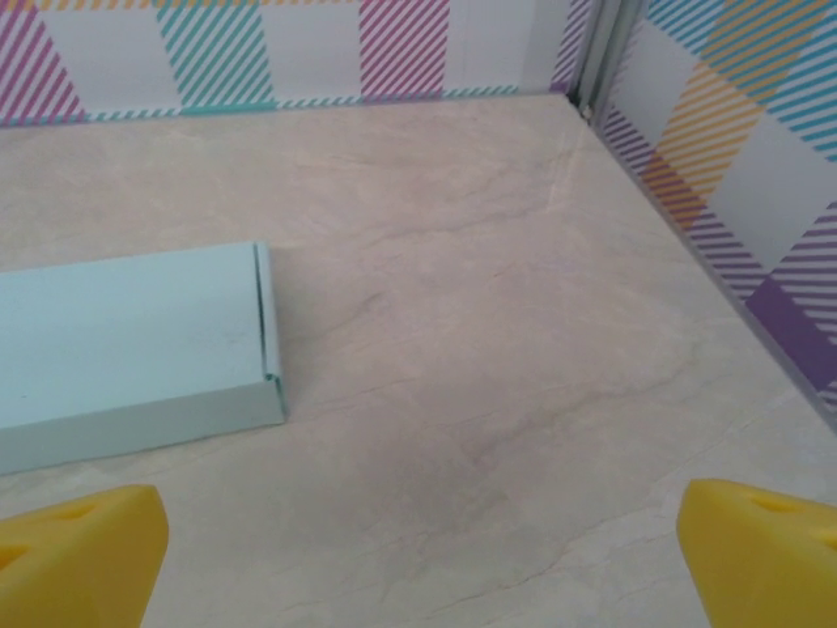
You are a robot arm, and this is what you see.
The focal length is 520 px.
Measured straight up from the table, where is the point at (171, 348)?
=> 42 millimetres
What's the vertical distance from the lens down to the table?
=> 255 millimetres
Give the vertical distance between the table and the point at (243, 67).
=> 25 millimetres
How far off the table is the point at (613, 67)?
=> 21 millimetres
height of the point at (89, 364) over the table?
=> 42 millimetres
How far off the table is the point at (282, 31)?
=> 56 millimetres
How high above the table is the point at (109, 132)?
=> 0 millimetres
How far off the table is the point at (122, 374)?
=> 42 millimetres
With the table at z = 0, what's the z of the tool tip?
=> 161 millimetres
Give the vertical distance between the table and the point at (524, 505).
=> 0 millimetres
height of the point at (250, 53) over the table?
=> 37 millimetres
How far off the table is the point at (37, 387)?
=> 41 millimetres
